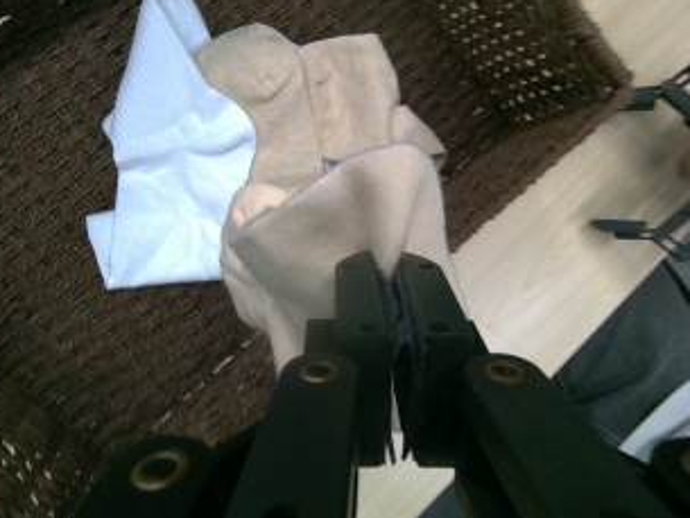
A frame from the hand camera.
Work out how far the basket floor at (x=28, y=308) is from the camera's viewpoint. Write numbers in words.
thirty centimetres
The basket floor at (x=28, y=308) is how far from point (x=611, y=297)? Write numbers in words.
forty-four centimetres
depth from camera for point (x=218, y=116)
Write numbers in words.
thirty-one centimetres
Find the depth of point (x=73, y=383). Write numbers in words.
thirty-one centimetres
